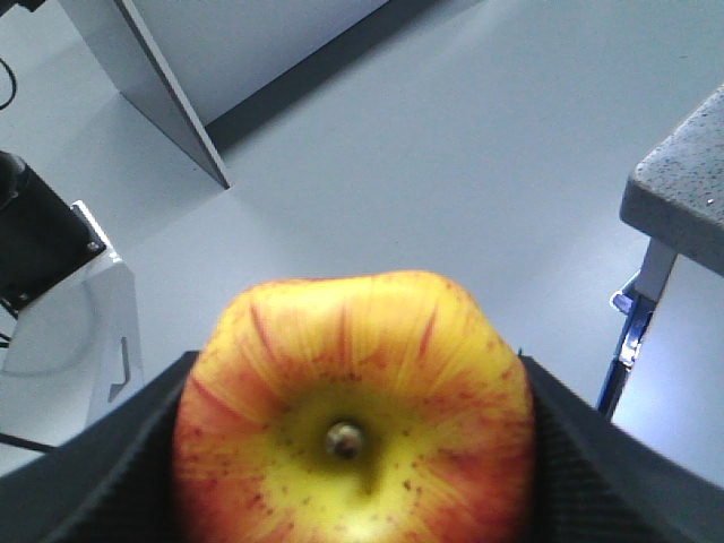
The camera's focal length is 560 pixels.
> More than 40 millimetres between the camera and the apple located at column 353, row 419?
yes
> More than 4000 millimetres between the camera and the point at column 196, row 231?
no
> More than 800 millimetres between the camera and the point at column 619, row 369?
no
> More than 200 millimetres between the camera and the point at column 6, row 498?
no
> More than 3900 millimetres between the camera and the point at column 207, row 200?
no
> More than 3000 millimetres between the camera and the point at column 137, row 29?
no
